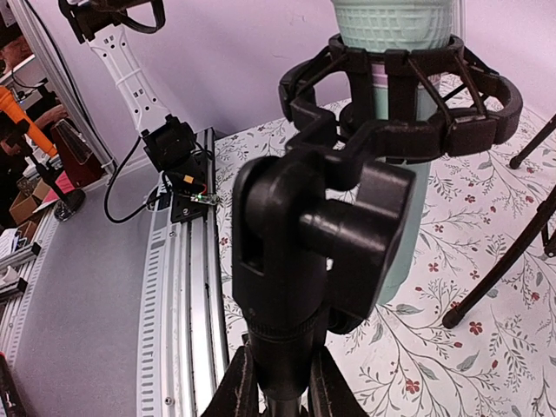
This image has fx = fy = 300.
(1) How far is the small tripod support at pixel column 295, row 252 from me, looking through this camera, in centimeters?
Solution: 5.7 centimeters
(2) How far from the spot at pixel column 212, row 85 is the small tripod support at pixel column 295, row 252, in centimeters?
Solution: 68.9 centimeters
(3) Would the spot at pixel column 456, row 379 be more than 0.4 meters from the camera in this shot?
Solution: no
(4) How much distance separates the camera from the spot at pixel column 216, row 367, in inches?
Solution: 12.1 inches
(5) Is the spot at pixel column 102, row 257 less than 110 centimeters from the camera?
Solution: yes
